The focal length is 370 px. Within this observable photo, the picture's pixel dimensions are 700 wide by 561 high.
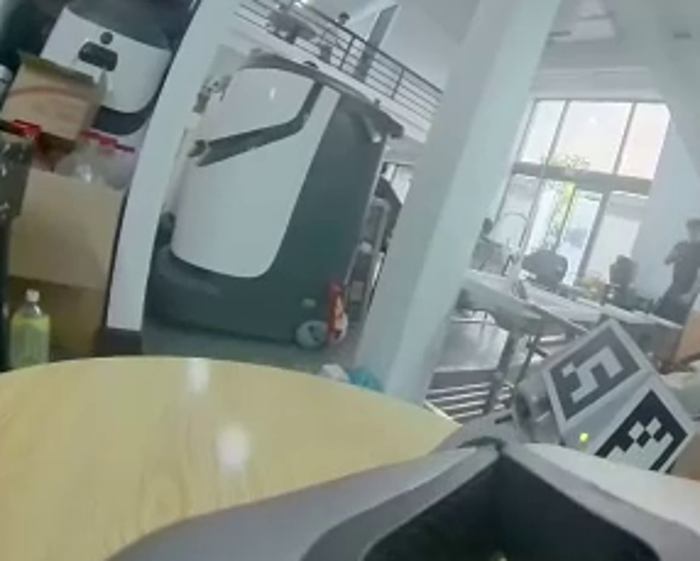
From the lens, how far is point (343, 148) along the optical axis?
4.725 feet

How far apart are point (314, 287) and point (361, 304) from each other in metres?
0.50

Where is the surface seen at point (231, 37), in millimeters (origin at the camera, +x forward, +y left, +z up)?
(5485, 2114, 3668)

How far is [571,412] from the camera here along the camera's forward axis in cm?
16.7

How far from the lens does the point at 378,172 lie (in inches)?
60.99

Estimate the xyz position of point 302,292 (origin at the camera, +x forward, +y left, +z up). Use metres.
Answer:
(1.536, 0.187, -0.048)

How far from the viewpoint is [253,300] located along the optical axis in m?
1.47

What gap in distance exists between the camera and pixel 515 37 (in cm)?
107.5

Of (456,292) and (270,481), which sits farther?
(456,292)

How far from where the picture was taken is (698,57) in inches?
59.17

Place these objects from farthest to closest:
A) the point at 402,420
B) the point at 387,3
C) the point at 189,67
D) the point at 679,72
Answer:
1. the point at 387,3
2. the point at 679,72
3. the point at 189,67
4. the point at 402,420

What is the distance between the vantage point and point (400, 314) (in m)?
1.30

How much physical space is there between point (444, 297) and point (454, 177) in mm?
434

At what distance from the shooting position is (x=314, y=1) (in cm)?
600.1

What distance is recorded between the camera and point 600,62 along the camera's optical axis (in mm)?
4613

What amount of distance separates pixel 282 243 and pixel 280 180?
0.761 feet

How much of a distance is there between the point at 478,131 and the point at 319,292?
88.0 cm

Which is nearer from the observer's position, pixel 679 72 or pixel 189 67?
pixel 189 67

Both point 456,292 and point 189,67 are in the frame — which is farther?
point 456,292

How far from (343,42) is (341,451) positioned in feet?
24.38

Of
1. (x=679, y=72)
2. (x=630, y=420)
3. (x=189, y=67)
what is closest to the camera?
(x=630, y=420)

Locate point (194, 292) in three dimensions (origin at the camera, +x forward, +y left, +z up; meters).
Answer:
(1.385, 0.551, -0.045)

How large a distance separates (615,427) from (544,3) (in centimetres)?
158.5
